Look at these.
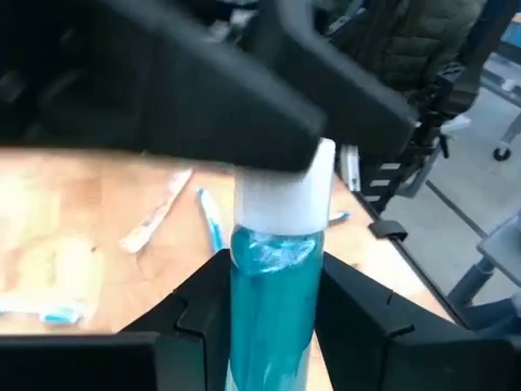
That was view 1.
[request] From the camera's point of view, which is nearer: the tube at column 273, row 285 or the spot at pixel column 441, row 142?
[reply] The tube at column 273, row 285.
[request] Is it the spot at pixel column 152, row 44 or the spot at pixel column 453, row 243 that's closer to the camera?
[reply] The spot at pixel column 152, row 44.
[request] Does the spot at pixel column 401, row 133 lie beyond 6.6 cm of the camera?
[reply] Yes.
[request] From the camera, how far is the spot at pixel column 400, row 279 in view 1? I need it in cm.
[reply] 44.6 cm.
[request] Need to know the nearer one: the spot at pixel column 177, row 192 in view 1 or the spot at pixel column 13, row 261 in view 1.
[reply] The spot at pixel column 13, row 261 in view 1.
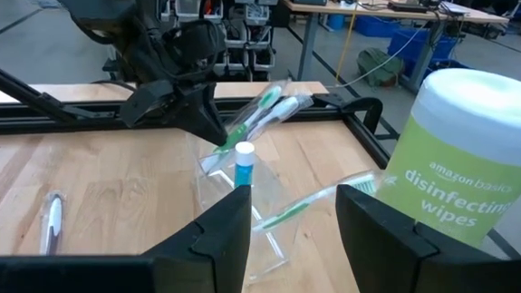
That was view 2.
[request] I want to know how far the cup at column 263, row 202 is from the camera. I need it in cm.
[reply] 40.2 cm.
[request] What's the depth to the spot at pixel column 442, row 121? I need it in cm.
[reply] 21.7 cm.
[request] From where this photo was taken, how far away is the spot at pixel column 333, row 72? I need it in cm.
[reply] 304.7 cm.
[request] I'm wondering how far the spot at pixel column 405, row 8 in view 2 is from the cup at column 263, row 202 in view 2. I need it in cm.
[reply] 236.7 cm.
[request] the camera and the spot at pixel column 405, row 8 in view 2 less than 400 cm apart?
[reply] Yes.
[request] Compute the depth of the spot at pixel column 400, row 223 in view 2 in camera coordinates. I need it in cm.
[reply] 7.2 cm.
